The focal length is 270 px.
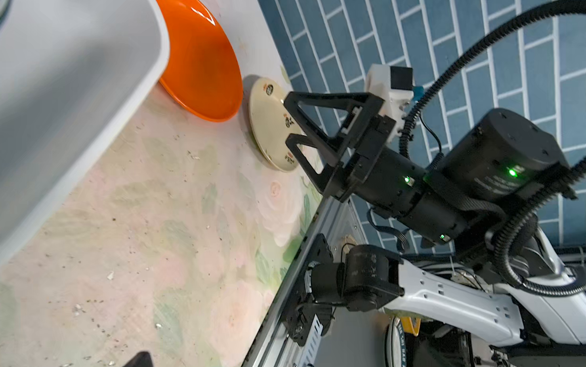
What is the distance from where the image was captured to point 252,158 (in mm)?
415

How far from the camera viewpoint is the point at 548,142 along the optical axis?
21.6 centimetres

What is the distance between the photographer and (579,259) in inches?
24.42

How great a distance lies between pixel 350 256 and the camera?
41.0 centimetres

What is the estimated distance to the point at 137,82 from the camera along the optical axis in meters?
0.20

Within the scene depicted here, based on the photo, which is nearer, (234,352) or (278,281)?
(234,352)

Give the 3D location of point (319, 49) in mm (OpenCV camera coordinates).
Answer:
(55, -263, 598)

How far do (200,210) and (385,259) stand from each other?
26.9 centimetres

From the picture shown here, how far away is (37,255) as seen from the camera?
0.589 feet

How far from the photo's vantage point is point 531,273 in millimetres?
257

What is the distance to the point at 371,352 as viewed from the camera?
652 mm

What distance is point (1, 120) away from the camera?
0.18m

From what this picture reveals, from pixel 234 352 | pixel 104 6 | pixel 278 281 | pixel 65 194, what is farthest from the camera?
pixel 278 281

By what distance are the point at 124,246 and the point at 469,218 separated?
1.026 ft

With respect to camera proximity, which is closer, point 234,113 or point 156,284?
point 156,284

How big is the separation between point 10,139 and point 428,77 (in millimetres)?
609

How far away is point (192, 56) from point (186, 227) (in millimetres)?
203

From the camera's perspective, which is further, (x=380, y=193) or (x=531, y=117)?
(x=531, y=117)

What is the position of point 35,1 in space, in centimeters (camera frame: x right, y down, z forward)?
(-20.0, -13.2, 21.2)

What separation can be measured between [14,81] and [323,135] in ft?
0.77

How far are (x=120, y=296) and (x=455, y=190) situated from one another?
0.30 m

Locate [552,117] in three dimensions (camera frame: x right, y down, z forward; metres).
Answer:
(0.459, -0.107, 0.504)

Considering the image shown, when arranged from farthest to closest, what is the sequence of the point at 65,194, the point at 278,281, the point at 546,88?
the point at 546,88 → the point at 278,281 → the point at 65,194
